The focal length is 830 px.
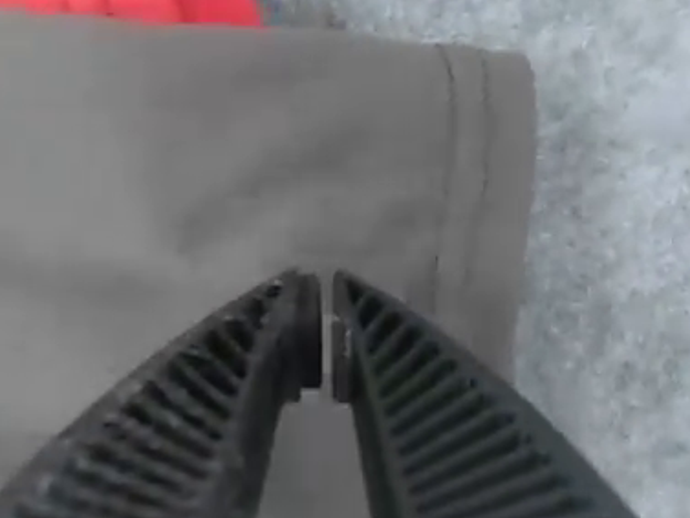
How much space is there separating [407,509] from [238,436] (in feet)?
0.076

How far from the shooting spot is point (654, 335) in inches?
7.70

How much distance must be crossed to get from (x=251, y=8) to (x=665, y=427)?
0.449 ft

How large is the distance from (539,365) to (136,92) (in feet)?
0.374

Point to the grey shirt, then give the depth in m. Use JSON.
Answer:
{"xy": [68, 160], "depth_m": 0.132}

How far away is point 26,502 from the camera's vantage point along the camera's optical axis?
0.086 meters

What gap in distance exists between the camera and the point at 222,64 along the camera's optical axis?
0.130 metres

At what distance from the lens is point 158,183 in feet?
0.438

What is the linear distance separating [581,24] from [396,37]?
0.136ft

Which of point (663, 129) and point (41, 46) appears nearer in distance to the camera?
point (41, 46)

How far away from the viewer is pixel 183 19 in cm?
13.9

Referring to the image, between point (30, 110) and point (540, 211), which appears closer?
point (30, 110)

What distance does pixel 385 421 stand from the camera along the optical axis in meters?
0.101

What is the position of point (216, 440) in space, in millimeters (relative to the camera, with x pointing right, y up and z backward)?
(-15, -21, -99)

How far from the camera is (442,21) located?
0.177 meters

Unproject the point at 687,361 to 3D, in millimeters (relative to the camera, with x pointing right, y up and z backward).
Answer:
(81, -24, -197)

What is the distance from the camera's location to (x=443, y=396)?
0.105 metres
